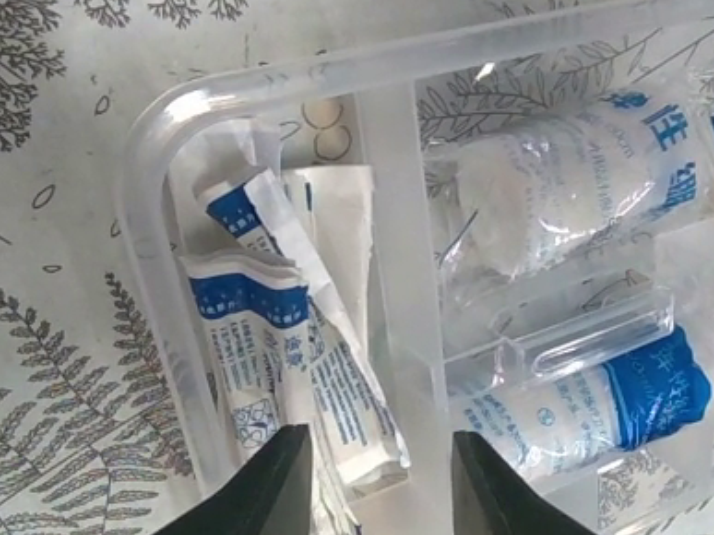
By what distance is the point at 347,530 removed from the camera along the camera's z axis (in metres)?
0.21

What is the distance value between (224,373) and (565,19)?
0.391 ft

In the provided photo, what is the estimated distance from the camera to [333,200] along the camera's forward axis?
17.3 cm

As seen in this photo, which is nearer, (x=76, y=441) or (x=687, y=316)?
(x=76, y=441)

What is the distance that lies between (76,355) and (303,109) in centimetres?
7.2

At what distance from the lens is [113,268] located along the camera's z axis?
171 millimetres

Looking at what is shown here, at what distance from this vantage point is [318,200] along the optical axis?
17.2 centimetres

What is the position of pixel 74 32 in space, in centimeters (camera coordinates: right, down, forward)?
(-5.2, -4.3, 15.5)

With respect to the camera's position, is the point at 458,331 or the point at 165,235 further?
the point at 458,331

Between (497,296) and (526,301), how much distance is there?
0.038 feet

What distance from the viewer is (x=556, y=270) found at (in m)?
0.22

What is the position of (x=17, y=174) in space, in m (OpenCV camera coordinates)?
(-0.065, -0.018, 0.158)

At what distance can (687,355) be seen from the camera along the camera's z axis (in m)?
0.21

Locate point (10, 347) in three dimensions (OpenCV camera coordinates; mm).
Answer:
(-72, 17, 167)

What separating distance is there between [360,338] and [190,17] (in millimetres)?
75

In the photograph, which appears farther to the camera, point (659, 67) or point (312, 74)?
point (659, 67)

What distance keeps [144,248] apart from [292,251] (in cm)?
3.3

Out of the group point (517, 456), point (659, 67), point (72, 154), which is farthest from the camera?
point (659, 67)

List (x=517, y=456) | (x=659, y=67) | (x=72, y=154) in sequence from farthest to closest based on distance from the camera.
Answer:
(x=659, y=67) → (x=517, y=456) → (x=72, y=154)

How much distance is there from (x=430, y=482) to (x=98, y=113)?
5.18 inches

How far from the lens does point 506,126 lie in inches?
7.26

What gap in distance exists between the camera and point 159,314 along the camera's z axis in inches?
6.99

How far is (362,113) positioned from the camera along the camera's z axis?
0.18 m
